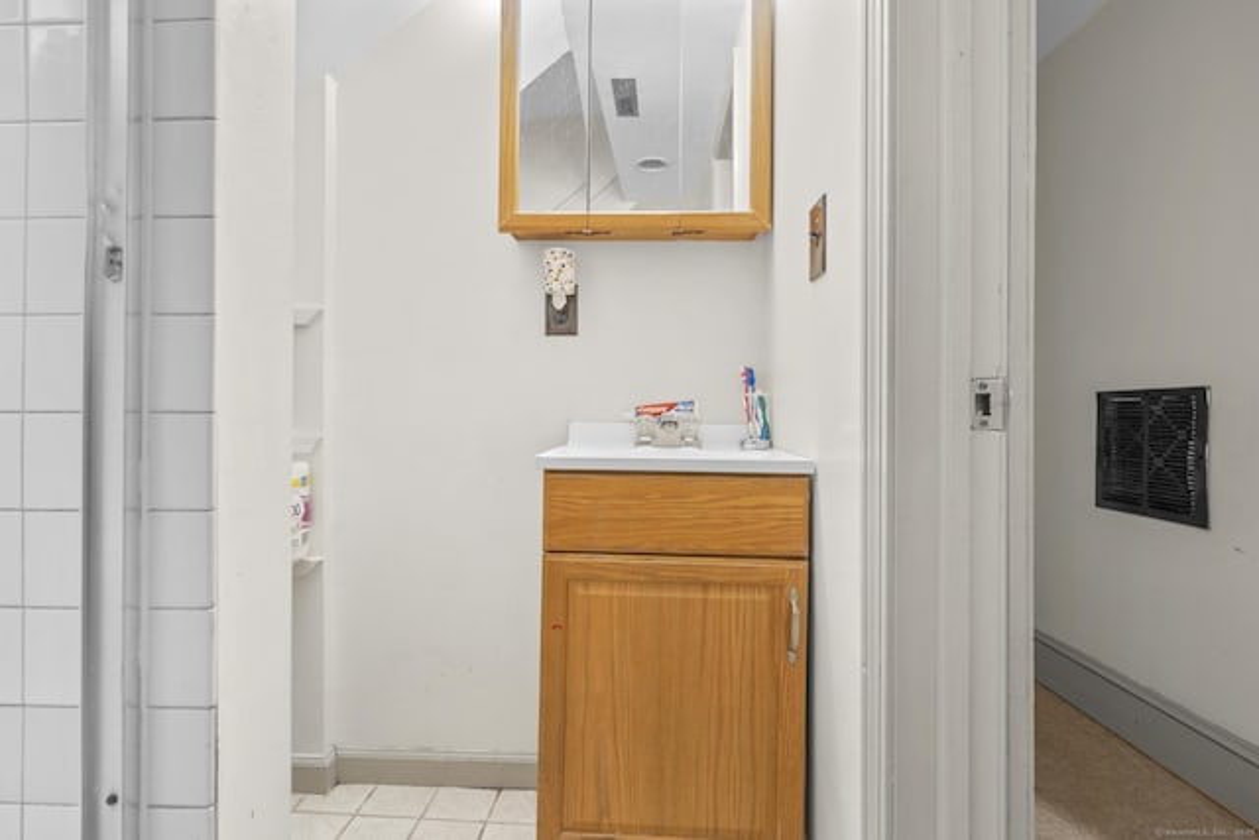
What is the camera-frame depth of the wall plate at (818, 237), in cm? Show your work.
Edge pixels: (817, 199), (817, 280)
Physical span parallel to the image plane ≈ 14.3 cm
Span in pixels = 280 - 199 = 81 px
Focal length ≈ 750 px
Distance from the camera = focal length * physical span / span in pixels = 750 * 14.3 / 81 = 132.4 cm
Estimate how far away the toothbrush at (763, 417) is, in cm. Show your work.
Edge pixels: (762, 393), (766, 440)
Physical span parallel to the image plane ≈ 11.5 cm
Span in pixels = sqrt((766 - 762)^2 + (440 - 393)^2) = 47 px
Distance from the camera = focal length * physical span / span in pixels = 750 * 11.5 / 47 = 183.5 cm
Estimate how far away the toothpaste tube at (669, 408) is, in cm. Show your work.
Edge pixels: (634, 412), (696, 406)
Physical span parallel to the image plane ≈ 15.2 cm
Span in pixels = sqrt((696 - 634)^2 + (412 - 406)^2) = 62 px
Distance from the camera = focal length * physical span / span in pixels = 750 * 15.2 / 62 = 183.9 cm
